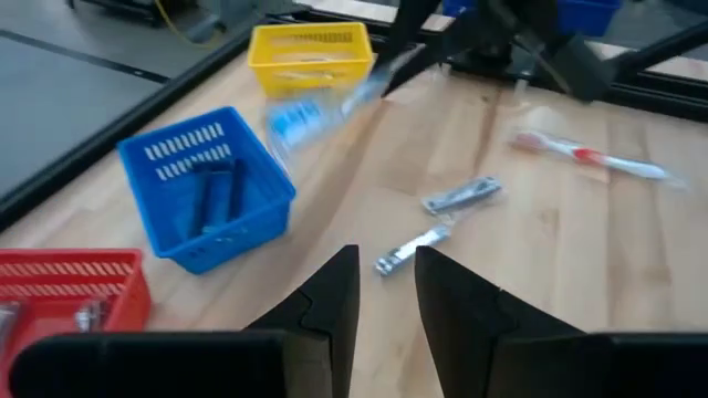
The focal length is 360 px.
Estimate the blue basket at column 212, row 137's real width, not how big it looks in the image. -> 113 mm.
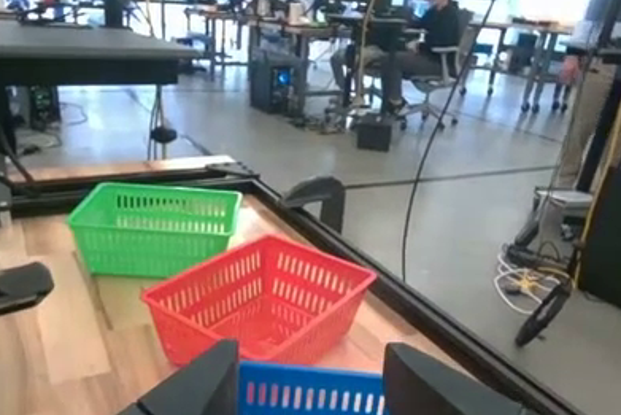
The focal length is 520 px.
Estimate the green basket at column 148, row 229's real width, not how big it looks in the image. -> 146 mm.
